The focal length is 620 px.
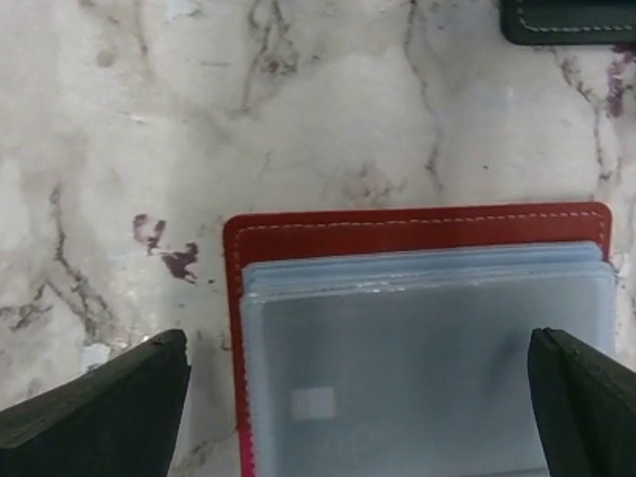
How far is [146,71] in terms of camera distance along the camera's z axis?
164 millimetres

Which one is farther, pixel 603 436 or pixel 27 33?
pixel 27 33

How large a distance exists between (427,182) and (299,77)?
0.144 ft

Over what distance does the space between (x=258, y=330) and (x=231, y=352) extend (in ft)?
0.061

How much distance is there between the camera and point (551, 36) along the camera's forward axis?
160 mm

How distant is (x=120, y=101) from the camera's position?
164 millimetres

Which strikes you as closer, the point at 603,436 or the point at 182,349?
the point at 603,436

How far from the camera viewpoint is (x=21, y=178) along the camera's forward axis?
16.5cm

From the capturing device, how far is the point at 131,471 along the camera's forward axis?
11.8 centimetres

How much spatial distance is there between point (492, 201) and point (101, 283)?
10.6 cm

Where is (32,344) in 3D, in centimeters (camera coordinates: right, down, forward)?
(-7.4, 2.8, 16.7)

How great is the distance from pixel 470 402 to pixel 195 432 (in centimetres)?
7.4

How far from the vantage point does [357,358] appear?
15.3 centimetres

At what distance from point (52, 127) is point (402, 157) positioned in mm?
90

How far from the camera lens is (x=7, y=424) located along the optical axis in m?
0.096

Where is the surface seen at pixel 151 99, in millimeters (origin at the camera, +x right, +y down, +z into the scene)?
(-42, -35, 164)

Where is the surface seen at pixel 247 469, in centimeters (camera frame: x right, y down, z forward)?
(-1.9, 6.4, 16.9)

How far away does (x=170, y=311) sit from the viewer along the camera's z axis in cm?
16.7

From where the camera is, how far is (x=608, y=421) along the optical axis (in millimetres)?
96

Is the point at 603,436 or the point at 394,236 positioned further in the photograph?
the point at 394,236
